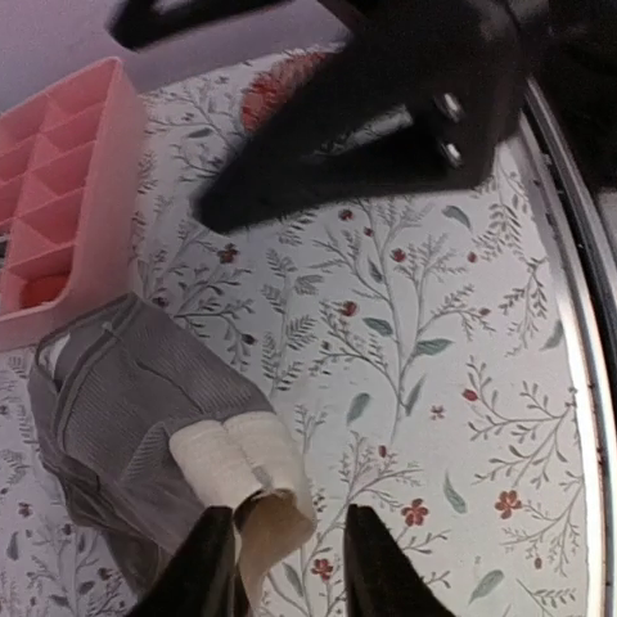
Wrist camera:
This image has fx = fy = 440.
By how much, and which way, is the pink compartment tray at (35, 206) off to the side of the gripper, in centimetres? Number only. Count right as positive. -27
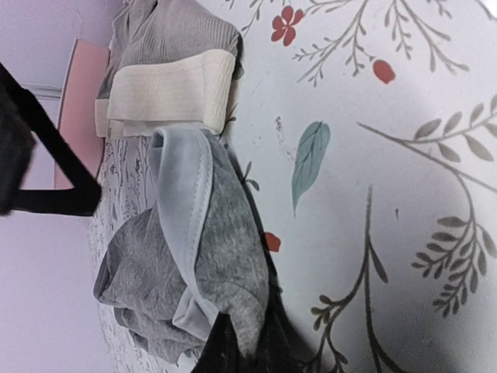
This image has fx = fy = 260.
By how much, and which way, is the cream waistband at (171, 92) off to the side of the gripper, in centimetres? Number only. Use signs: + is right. -4
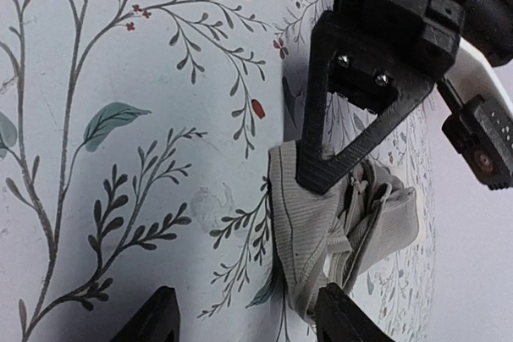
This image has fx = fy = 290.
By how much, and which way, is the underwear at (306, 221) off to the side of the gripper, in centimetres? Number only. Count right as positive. 3
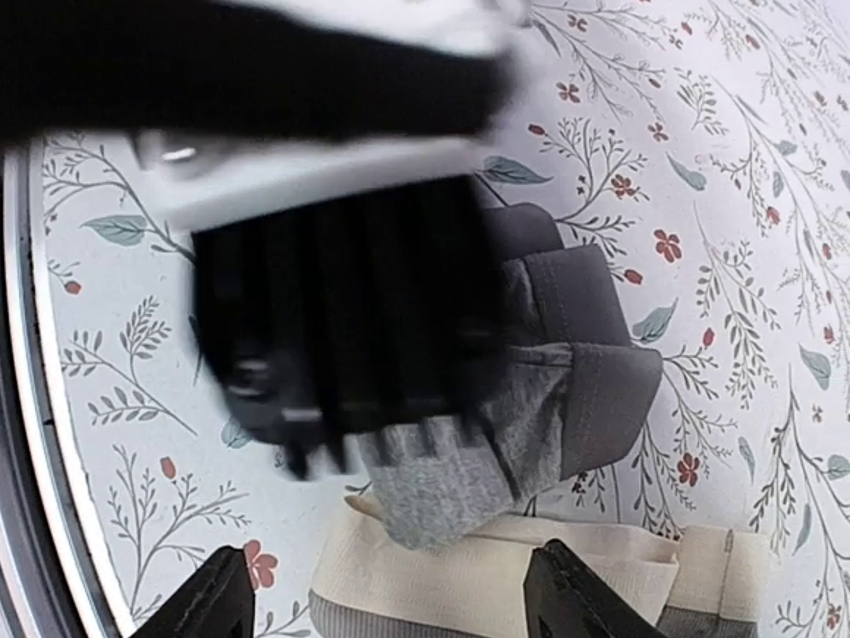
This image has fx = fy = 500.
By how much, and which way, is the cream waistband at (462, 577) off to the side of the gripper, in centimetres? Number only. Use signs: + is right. 3
